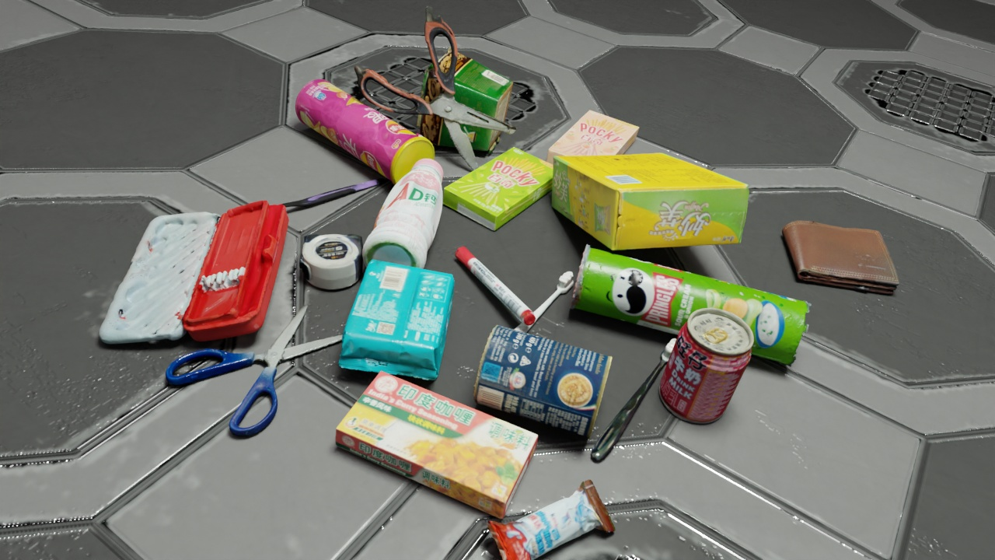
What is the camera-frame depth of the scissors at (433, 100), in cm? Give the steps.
Opposite edges: (425, 24), (515, 131)
Physical span across the view ≈ 18.3 cm
Span in the image = √((515 - 425)² + (131 - 24)²) = 140 px
Focal length ≈ 710 px
Distance = focal length · physical span / span in the image = 710 · 18.3 / 140 = 92.8 cm
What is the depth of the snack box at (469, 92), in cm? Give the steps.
Opposite edges: (460, 51), (440, 145)
Physical span across the view ≈ 13.6 cm
Span in the image = √((460 - 440)² + (145 - 51)²) = 96 px
Distance = focal length · physical span / span in the image = 710 · 13.6 / 96 = 100.6 cm
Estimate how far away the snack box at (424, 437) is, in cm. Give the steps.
Opposite edges: (353, 404), (521, 478)
Physical span across the view ≈ 15.6 cm
Span in the image = √((521 - 353)² + (478 - 404)²) = 184 px
Distance = focal length · physical span / span in the image = 710 · 15.6 / 184 = 60.2 cm
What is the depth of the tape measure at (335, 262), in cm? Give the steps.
Opposite edges: (300, 261), (362, 261)
Physical span across the view ≈ 6.7 cm
Span in the image = 362 - 300 = 62 px
Distance = focal length · physical span / span in the image = 710 · 6.7 / 62 = 76.7 cm
